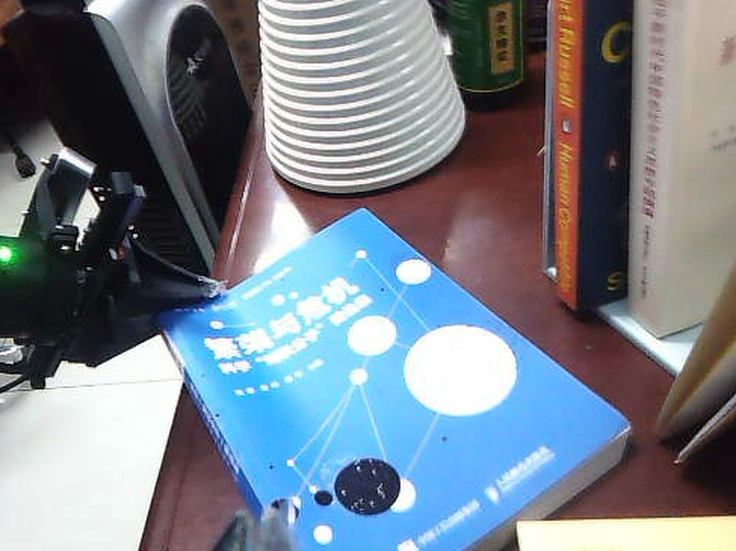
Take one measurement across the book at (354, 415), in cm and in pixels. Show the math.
True size ≈ 16.6 cm
Opposite edges: (242, 491), (499, 318)
Apparent size = √((499 − 242)² + (491 − 318)²) = 310 px
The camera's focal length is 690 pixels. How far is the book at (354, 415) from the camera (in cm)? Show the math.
Distance from the camera = focal length × true size / apparent size = 690 × 16.6 / 310 = 36.9 cm
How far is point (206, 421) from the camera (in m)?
0.388
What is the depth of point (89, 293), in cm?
37.7
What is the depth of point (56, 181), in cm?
40.2
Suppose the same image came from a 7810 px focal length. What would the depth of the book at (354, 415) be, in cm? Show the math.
Distance from the camera = focal length × true size / apparent size = 7810 × 16.6 / 310 = 418.2 cm
